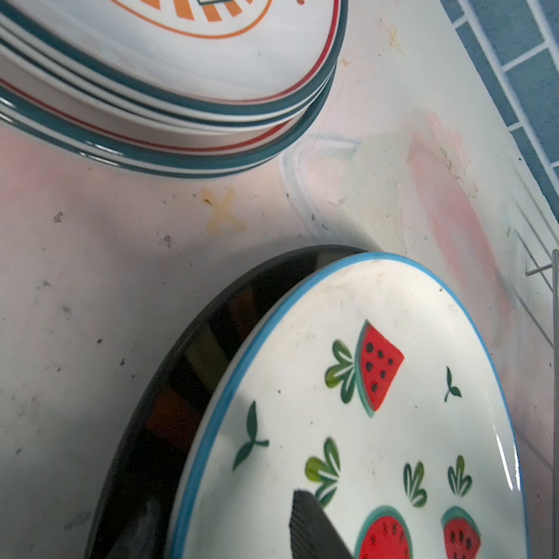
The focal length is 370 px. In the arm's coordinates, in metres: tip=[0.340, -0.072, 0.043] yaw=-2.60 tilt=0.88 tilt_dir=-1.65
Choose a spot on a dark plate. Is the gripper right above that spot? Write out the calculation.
Dark plate: pixel (170, 392)
Where the gripper would land: (199, 499)
Error right in the image: about -0.010 m
Error up in the image: about 0.027 m
Image right, in the arm's axes = (cos(yaw), sin(yaw)) = (cos(-2.60), sin(-2.60)) = (-0.857, -0.516)
Image up, in the arm's axes = (-sin(yaw), cos(yaw)) = (0.516, -0.857)
Move = error right * image right + error up * image up = -0.010 * (-0.857, -0.516) + 0.027 * (0.516, -0.857) = (0.023, -0.018) m
New position = tip + move = (0.340, -0.072) + (0.023, -0.018) = (0.363, -0.090) m
Length of the move = sqrt(0.023^2 + (-0.018)^2) = 0.029 m
Lined up (within 0.02 m)? 0.029 >= 0.02, so no
